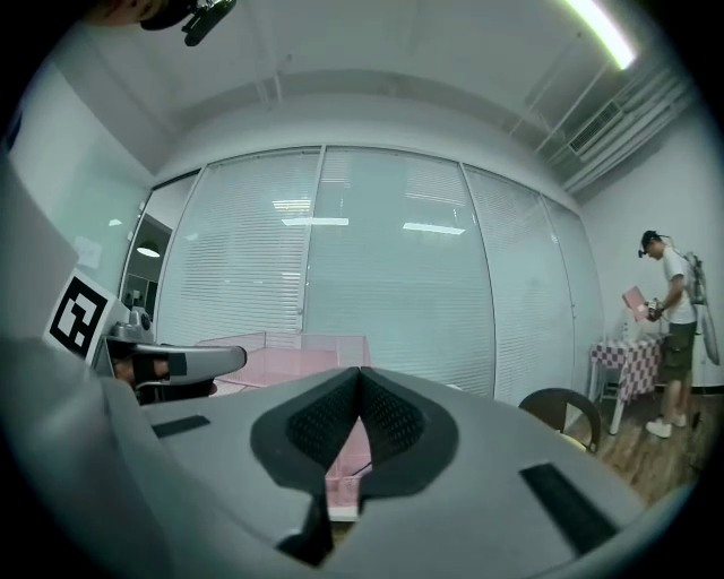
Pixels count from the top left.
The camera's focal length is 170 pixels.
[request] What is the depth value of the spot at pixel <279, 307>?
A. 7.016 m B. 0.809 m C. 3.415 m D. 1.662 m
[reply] B
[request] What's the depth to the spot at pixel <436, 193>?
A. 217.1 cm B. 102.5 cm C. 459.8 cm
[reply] B
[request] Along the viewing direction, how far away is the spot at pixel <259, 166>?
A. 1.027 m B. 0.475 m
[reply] A
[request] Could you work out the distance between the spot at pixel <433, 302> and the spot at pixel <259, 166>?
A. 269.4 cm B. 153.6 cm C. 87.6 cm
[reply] B
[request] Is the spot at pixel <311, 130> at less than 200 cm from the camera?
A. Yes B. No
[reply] A
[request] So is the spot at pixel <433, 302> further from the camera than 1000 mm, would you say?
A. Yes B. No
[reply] B
